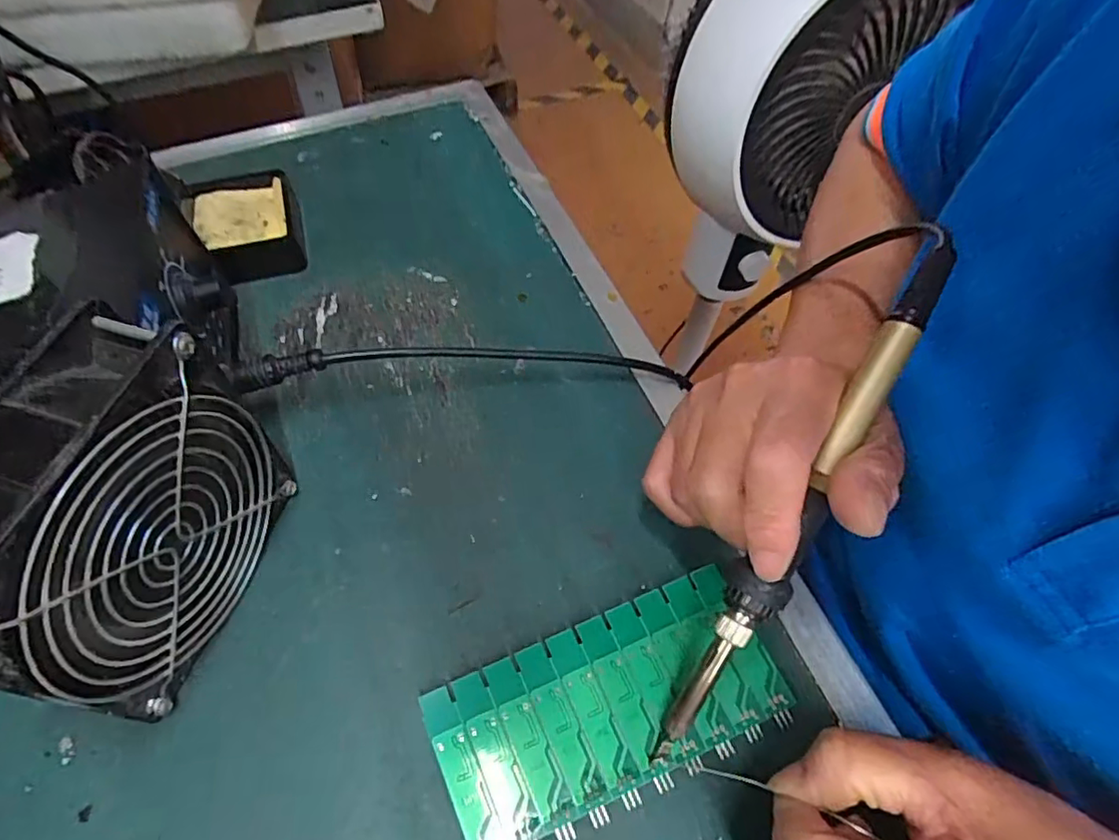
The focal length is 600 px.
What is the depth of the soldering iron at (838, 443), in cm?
21.7
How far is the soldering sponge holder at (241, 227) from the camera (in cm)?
38.1
